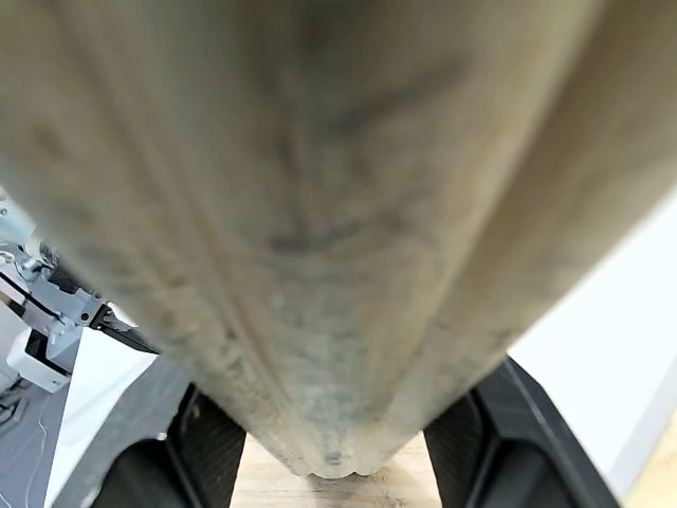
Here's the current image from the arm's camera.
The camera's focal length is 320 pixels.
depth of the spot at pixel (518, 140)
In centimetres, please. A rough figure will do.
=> 4
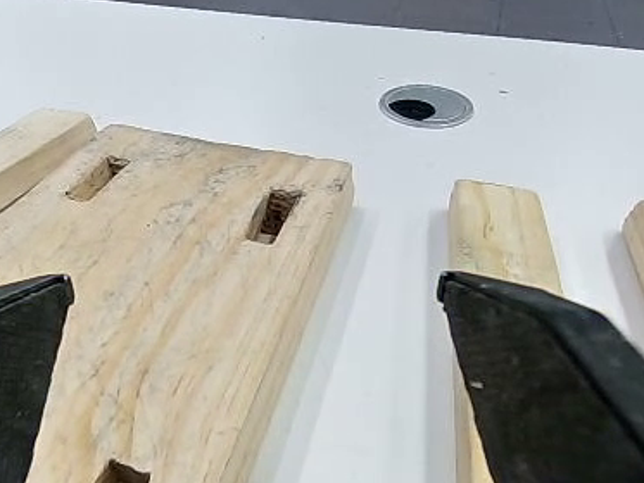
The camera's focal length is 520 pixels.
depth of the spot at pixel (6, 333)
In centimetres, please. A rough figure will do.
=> 7
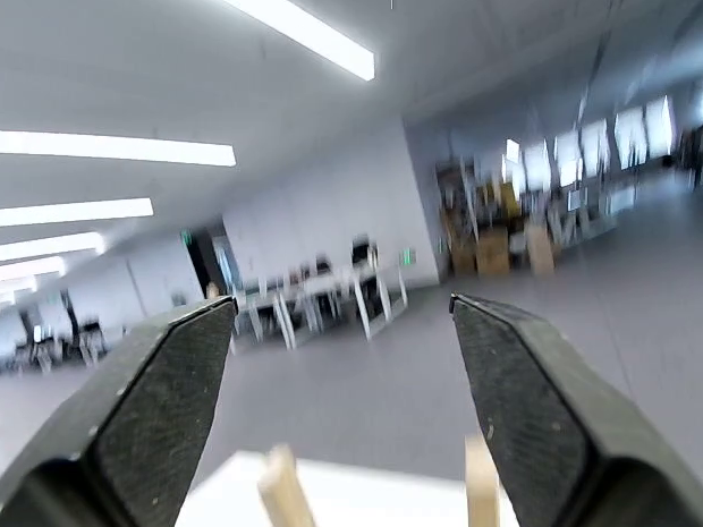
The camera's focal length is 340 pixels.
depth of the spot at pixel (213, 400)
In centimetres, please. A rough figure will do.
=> 8
